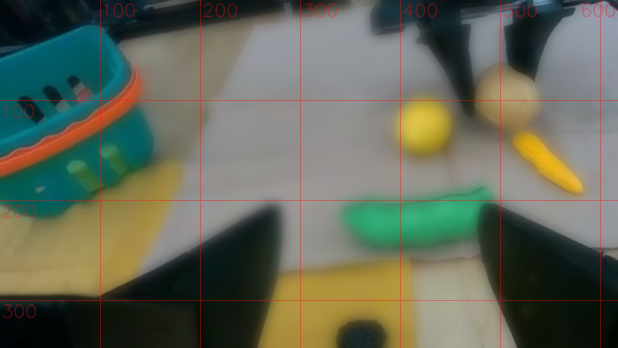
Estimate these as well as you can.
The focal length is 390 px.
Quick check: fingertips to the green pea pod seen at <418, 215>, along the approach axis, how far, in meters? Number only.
0.116
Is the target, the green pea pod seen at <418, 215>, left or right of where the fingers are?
right
